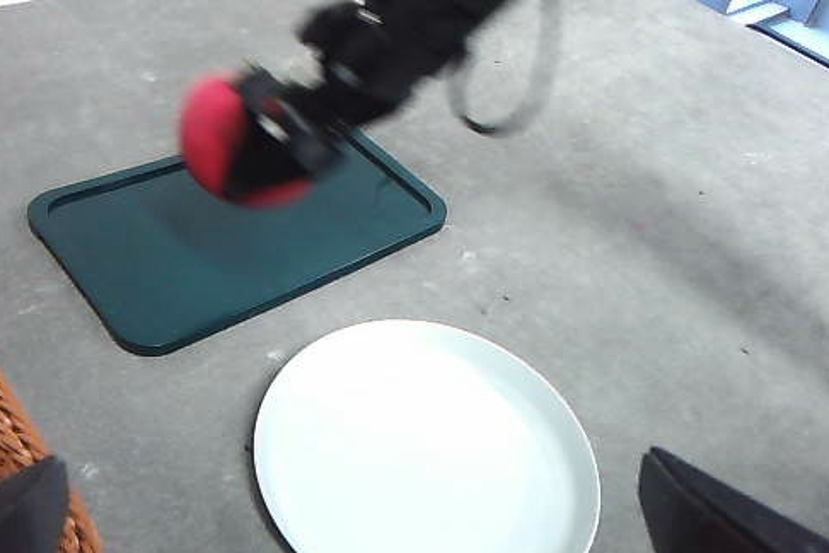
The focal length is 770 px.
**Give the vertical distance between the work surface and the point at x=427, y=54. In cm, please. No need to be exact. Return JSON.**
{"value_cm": 17}

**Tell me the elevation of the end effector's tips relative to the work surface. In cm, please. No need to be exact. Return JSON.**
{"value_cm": 26}

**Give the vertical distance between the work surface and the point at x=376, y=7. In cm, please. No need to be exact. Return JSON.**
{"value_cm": 19}

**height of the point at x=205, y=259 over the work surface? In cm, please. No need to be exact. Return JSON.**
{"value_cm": 0}

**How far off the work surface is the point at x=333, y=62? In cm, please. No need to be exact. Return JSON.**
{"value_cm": 16}

